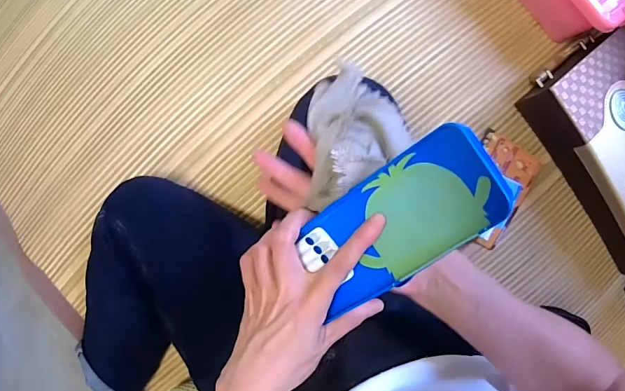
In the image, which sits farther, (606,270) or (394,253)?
(606,270)

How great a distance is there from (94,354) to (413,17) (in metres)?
0.696

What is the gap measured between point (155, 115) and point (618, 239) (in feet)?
2.416

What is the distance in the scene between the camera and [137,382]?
1.958ft

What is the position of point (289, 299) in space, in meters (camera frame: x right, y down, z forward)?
(-0.018, 0.080, 0.326)

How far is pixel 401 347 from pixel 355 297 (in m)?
0.107

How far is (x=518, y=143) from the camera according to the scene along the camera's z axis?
591 millimetres

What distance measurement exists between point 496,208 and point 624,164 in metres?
0.385

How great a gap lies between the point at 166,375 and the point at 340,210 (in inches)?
19.62

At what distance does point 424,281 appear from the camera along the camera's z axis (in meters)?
0.337

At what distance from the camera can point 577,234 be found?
59.0cm

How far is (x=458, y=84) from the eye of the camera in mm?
586

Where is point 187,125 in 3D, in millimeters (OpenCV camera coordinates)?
(-186, -105, 620)

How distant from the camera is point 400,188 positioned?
301 mm

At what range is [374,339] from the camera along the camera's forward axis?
0.400m

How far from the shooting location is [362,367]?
1.263 ft

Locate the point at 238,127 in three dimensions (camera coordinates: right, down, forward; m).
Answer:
(-0.108, -0.100, 0.619)

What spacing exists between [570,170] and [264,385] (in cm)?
52.8

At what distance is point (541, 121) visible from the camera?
559mm
